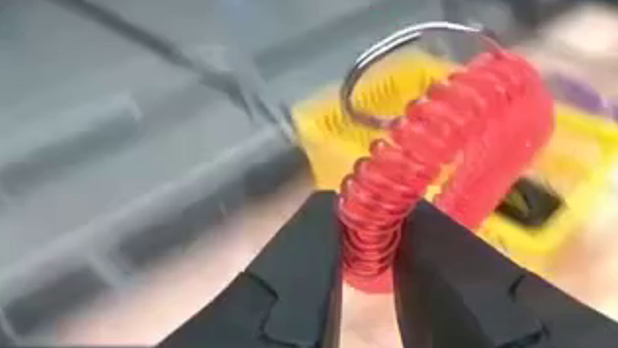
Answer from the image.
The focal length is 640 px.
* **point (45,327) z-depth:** 31.5 centimeters
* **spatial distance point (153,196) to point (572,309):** 31.7 centimeters
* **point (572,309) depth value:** 6.8 centimeters
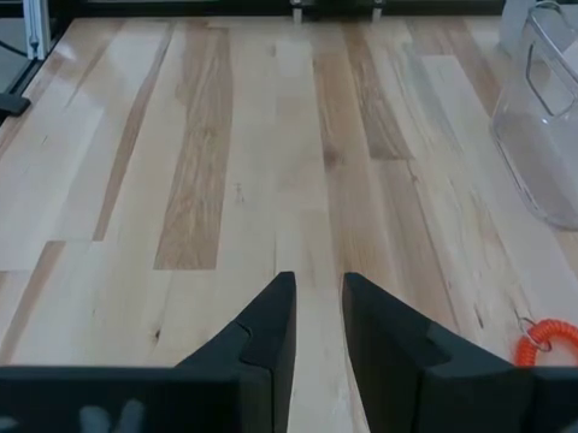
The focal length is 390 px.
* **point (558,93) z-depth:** 27.9 centimeters
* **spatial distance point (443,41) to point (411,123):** 18.4 centimeters
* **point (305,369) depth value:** 23.9 centimeters
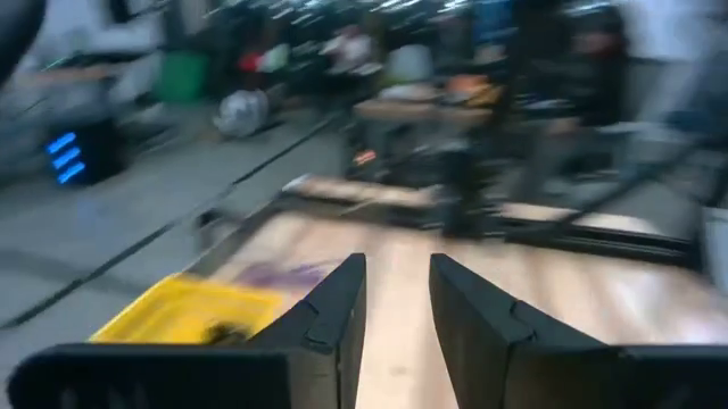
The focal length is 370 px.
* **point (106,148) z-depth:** 295.6 centimeters
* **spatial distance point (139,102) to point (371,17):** 256.7 centimeters
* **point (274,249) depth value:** 60.2 centimeters
